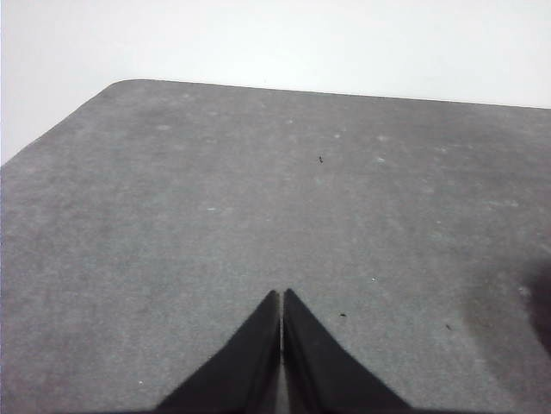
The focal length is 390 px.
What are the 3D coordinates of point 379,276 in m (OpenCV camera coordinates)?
(0.078, 0.055, 0.313)

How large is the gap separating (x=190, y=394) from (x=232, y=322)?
19.9 centimetres

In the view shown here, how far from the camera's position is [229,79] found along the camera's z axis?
709 millimetres

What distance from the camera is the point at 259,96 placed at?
2.223 feet

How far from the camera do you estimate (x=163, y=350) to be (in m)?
0.243

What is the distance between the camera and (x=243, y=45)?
67.9 centimetres

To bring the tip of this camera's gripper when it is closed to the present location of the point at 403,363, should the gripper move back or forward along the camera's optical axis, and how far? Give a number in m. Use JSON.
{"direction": "forward", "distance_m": 0.124}

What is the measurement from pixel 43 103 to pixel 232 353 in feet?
2.575

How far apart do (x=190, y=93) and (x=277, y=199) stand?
35.9 centimetres

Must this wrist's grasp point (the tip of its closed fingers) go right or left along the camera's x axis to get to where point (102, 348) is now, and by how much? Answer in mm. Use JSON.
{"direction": "left", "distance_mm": 112}

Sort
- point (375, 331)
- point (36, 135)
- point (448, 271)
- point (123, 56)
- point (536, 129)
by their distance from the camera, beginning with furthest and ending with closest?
point (36, 135) > point (123, 56) > point (536, 129) > point (448, 271) > point (375, 331)

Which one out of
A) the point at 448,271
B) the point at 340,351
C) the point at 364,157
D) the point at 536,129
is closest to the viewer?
the point at 340,351

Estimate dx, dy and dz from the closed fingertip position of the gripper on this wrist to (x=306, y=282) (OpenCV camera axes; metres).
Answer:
(0.018, 0.028, 0.179)

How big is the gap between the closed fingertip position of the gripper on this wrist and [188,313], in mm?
165

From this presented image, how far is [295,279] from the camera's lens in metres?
0.303

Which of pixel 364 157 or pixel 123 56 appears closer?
pixel 364 157

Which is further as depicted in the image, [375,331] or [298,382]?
[375,331]

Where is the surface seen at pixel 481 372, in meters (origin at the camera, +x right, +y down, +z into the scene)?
(0.125, 0.103, 0.245)

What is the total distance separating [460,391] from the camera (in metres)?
0.233

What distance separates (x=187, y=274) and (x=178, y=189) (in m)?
0.130

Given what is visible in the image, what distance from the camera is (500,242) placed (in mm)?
363

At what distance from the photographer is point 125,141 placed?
494mm

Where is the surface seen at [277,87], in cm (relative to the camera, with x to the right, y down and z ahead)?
(-0.8, -22.0, 71.9)

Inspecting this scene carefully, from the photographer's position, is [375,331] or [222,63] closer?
[375,331]

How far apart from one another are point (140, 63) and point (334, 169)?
43.5 centimetres

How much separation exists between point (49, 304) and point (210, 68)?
1.747 ft

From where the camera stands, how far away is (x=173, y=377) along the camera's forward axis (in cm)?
22.9
